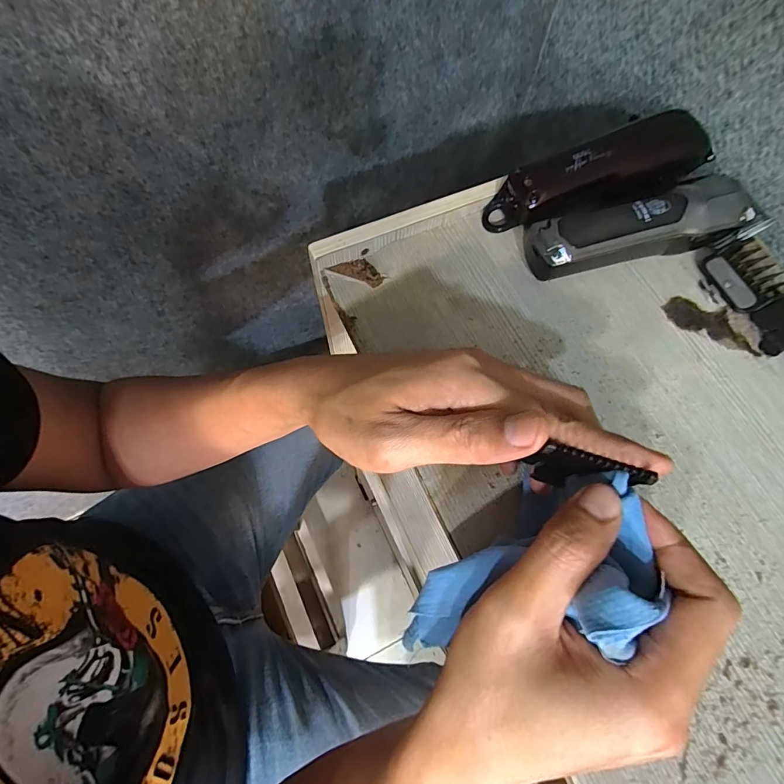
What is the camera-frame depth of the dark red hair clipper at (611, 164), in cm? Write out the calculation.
Edge pixels: (482, 222), (707, 133)
Actual span across the view: about 17.4 cm
Apparent span = sqrt((707 - 482)^2 + (222 - 133)^2) = 242 px
Focal length: about 440 px
Distance from the camera = focal length * actual span / apparent span = 440 * 17.4 / 242 = 31.6 cm
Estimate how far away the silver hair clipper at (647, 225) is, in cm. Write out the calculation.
Edge pixels: (523, 250), (755, 203)
Actual span across the view: about 16.2 cm
Apparent span = sqrt((755 - 523)^2 + (250 - 203)^2) = 237 px
Distance from the camera = focal length * actual span / apparent span = 440 * 16.2 / 237 = 30.1 cm
